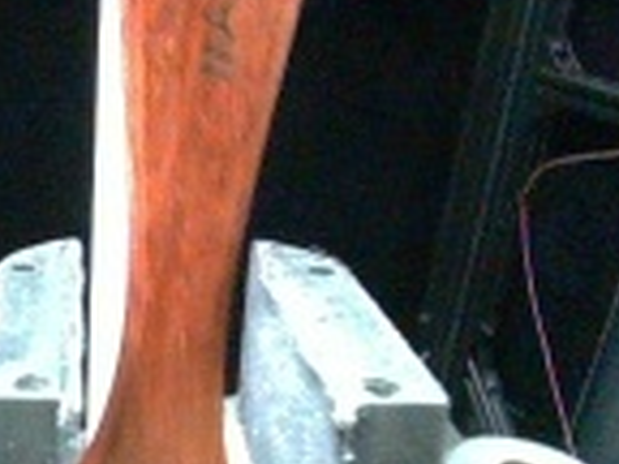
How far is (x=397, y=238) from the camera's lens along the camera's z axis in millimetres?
1444

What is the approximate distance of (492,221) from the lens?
1.416 meters

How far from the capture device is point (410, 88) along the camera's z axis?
135.1 cm

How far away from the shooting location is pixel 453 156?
143.6cm

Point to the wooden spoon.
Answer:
[217,122]

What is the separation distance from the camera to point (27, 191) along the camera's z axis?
42.19 inches

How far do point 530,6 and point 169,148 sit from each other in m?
1.272

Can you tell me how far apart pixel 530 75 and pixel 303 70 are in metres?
0.304

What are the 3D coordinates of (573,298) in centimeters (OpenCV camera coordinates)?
(36.3, 9.7, 147.1)

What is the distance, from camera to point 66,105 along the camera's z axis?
41.66 inches

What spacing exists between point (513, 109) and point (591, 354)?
0.389 metres

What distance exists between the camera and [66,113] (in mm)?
1061

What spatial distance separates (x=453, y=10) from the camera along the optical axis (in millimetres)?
1342

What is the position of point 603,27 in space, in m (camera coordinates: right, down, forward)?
(0.368, -0.265, 1.353)

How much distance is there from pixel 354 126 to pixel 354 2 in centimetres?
16.8
